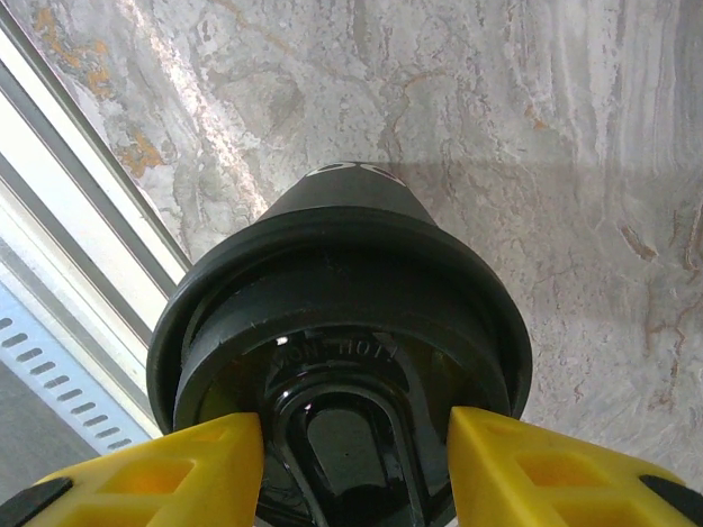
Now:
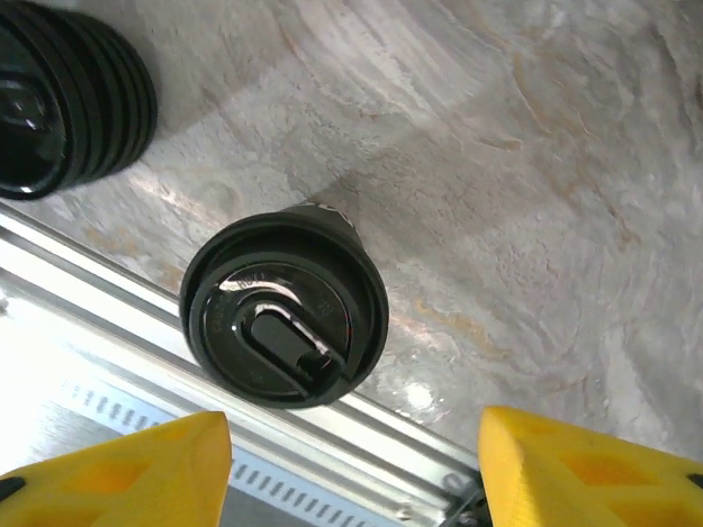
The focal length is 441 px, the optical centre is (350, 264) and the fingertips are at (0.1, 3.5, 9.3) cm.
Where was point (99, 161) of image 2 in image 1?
out of view
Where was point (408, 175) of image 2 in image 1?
[522, 217]
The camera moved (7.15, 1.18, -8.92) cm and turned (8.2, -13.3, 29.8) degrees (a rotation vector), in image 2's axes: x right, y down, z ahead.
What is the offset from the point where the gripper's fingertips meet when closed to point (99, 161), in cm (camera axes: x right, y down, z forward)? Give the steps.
In image 1: out of view, so can't triangulate
Estimated depth ≈ 22.0 cm
Right of the camera ≈ -12.7 cm
Down from the camera ≈ -5.2 cm
From the fingertips = (right, down, depth) − fingertips = (-12.7, -5.2, 22.0) − (0.1, 3.5, 9.3) = (-12.8, -8.7, 12.7) cm
Between the fingers? no
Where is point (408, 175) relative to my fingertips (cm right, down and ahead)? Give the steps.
In image 1: (522, 217)
Lens distortion: small
With the camera's turn undone = (522, 217) rotated by (-8.2, 13.3, -29.8) degrees = (607, 161)
Disparity in x = 607 − 408 = 199 px
Pixels from centre = 607 − 350 = 257 px
Depth = (focal length × move right − pixels from centre × move ahead) ÷ disparity = (441 × 7.15 − 257 × (-8.92)) ÷ 199 = (3153.15 − (-2292.44)) ÷ 199 = 5445.59 ÷ 199 = 27.4 cm
Right of the camera = (x − centre x) × depth ÷ focal length = (408 − 350) × 27.4 ÷ 441 = 3.6 cm
Down from the camera = (y − centre y) × depth ÷ focal length = (175 − 264) × 27.4 ÷ 441 = -5.5 cm
From the fingertips = (right, down, depth) − fingertips = (3.6, -5.5, 27.4) − (0.1, 3.5, 9.3) = (3.5, -9.0, 18.1) cm
Between the fingers? no
